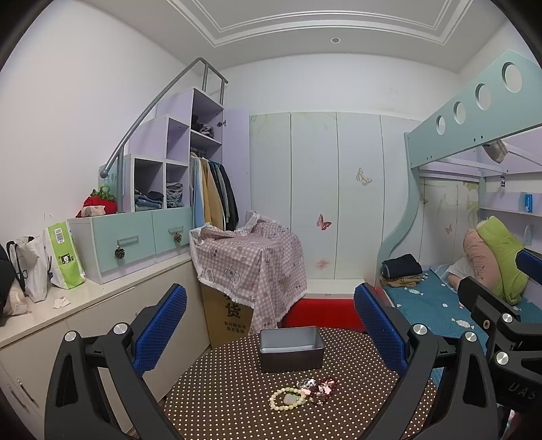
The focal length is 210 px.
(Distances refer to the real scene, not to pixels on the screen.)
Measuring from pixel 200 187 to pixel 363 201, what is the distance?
130.4 cm

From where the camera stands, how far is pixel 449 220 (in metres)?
1.427

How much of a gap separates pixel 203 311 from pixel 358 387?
118.2cm

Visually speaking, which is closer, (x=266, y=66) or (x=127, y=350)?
(x=127, y=350)

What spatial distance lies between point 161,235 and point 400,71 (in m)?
2.556

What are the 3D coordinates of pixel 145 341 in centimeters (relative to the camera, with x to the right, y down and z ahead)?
(-5.2, 4.7, 6.4)

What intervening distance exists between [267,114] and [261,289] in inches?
60.76

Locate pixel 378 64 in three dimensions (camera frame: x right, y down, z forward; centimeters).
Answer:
(107.9, -164.0, 143.1)

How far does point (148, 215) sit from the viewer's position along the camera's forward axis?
0.973 metres

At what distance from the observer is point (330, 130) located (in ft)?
5.390

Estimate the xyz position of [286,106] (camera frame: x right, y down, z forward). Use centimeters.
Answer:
(13.3, -112.6, 172.8)

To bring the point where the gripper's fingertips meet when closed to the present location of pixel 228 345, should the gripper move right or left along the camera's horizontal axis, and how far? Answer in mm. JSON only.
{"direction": "left", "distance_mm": 120}

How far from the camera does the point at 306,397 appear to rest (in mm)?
318

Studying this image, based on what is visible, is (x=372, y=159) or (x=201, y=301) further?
(x=372, y=159)

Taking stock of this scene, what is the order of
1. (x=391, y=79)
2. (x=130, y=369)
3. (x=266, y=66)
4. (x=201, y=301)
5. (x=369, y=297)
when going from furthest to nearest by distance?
(x=266, y=66)
(x=391, y=79)
(x=201, y=301)
(x=369, y=297)
(x=130, y=369)

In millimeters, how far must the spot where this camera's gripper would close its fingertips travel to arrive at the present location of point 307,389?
374

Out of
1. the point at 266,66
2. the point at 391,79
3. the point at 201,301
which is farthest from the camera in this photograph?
the point at 266,66

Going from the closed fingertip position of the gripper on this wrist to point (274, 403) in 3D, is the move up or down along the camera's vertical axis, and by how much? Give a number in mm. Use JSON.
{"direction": "down", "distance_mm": 314}

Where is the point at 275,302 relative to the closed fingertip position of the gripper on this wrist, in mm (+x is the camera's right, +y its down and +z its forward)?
(25, 420, 1072)

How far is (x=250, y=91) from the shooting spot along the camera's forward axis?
70.56 inches

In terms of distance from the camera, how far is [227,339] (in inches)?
49.74

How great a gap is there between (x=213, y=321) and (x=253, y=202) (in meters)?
1.073

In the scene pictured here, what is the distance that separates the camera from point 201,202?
1.360 m

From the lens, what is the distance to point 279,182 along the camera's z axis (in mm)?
1803

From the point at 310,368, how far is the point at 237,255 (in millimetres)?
796

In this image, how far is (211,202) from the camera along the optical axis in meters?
1.449

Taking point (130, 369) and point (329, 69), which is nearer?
point (130, 369)
